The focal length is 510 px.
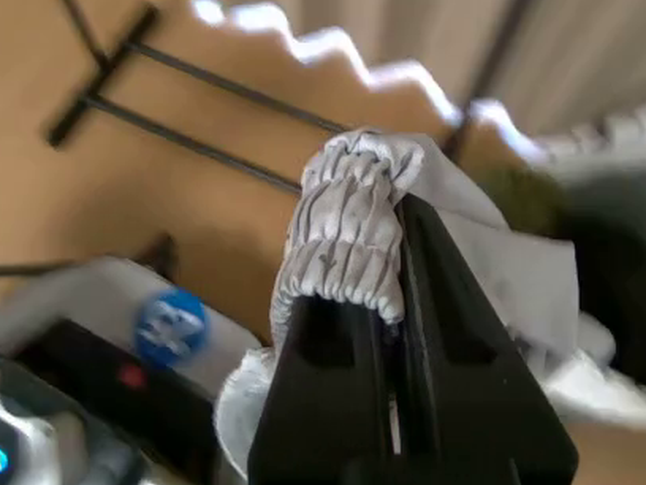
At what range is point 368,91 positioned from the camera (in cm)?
105.6

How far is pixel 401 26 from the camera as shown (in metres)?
1.00

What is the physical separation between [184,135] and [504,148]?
0.65 metres

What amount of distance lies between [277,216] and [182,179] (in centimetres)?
20.1

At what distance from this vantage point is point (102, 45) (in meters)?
1.08

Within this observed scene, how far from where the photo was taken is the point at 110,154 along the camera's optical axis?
102.0cm

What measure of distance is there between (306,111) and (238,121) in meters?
0.14

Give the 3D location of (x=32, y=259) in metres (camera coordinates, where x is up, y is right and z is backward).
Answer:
(-0.030, -0.534, -0.965)

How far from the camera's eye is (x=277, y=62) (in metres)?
1.07

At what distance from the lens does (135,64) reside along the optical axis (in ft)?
3.50

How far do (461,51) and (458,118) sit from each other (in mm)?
132

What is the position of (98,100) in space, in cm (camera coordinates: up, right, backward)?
(28.4, -44.8, -103.7)

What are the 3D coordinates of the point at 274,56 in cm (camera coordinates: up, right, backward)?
(39.1, -10.0, -107.5)

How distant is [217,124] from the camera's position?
3.398 ft

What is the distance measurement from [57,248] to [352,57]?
0.69 meters

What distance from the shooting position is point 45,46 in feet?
3.53

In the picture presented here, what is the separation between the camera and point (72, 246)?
97.3 centimetres

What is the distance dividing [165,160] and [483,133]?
643 mm
